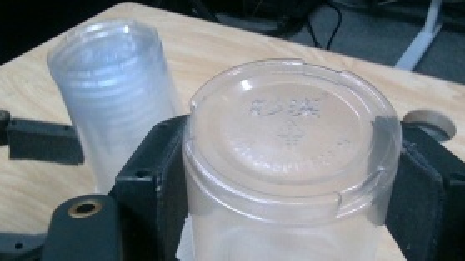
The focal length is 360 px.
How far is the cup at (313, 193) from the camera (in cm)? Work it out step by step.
Real size: about 4.4 cm
Edge pixels: (188, 192), (388, 194)
Apparent size = sqrt((388 - 188)^2 + (194 - 192)^2) = 200 px
Distance = focal length * real size / apparent size = 360 * 4.4 / 200 = 7.9 cm
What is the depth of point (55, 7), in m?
1.16
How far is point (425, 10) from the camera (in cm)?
175.2
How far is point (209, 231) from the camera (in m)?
0.08
